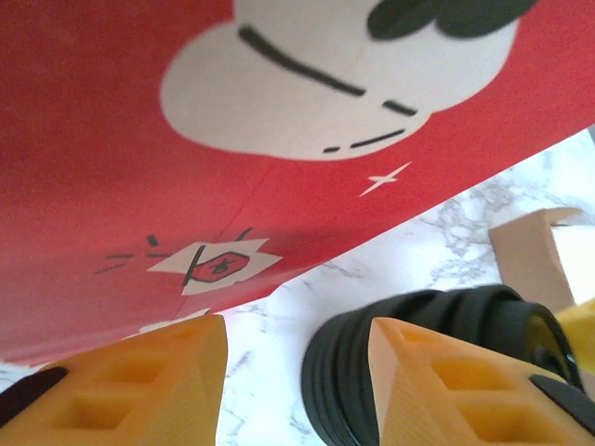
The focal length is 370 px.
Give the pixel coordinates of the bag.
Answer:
[139, 139]

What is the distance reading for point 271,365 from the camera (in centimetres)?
22.0

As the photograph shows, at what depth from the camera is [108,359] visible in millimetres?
68

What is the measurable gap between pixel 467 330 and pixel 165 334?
119 mm

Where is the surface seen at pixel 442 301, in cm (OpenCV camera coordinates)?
(6.6, 3.6, 16.2)

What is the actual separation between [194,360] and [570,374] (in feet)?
0.550

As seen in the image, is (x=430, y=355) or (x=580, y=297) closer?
(x=430, y=355)

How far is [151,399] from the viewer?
0.056 meters

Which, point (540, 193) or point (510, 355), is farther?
point (540, 193)

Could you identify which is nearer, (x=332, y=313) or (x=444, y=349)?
(x=444, y=349)

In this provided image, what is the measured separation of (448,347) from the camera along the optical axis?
0.240 feet

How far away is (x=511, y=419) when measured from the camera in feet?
0.189

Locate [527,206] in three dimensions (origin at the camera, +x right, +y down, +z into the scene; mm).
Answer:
(252, -16, 393)

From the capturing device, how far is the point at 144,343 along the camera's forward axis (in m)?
0.074

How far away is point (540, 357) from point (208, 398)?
5.61 inches

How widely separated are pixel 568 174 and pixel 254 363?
1.528ft

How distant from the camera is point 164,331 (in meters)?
0.080

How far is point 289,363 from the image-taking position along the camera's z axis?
22.4 cm
